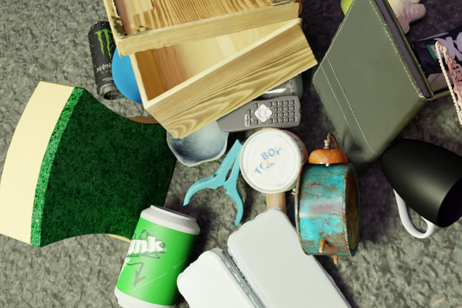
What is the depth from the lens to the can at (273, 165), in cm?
72.8
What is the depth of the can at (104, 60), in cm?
94.4
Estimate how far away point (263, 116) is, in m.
0.76
